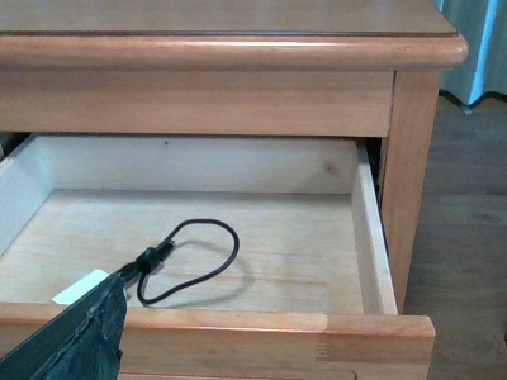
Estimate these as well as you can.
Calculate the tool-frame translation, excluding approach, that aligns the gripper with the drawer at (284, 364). left: 0.6 cm / down: 15.7 cm
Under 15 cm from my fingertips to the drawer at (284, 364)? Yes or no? no
